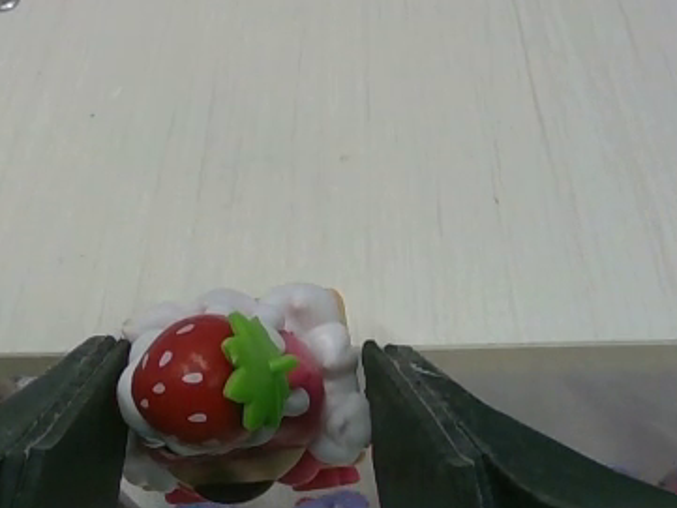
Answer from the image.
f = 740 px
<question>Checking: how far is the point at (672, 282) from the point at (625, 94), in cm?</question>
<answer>Roughly 7.0cm.</answer>
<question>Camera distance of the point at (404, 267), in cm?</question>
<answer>Roughly 21.6cm.</answer>
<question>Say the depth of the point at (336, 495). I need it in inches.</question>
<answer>Roughly 16.4in.</answer>
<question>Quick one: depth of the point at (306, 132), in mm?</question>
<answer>Roughly 249mm.</answer>
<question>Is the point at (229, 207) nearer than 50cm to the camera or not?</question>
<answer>Yes.</answer>
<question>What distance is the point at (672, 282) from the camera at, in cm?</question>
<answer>Roughly 20.7cm.</answer>
